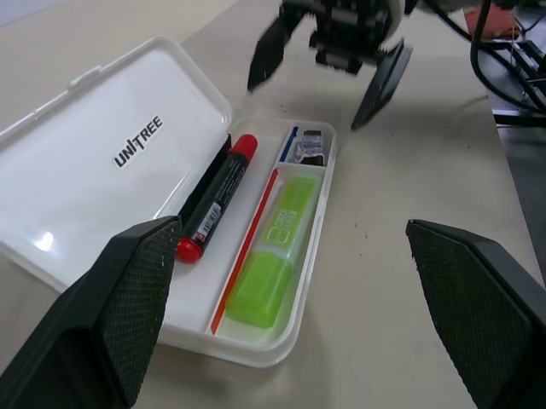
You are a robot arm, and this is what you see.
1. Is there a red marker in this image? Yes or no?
yes
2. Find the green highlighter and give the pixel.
<275, 252>
